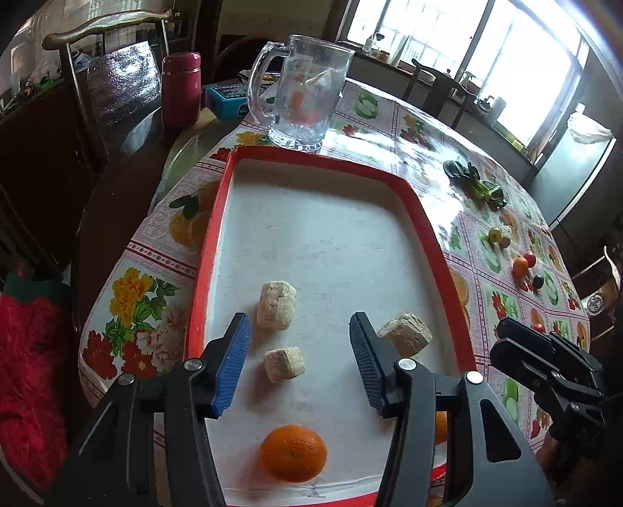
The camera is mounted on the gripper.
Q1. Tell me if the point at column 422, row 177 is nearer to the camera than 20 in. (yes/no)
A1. Yes

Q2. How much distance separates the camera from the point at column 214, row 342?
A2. 3.6 in from the camera.

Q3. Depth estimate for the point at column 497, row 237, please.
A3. Somewhere near 11.5 in.

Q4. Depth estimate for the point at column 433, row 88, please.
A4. 40.2 in or so.

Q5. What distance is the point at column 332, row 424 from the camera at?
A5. I'd say 5.0 in.

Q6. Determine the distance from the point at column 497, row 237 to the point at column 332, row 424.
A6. Looks like 14.7 in.

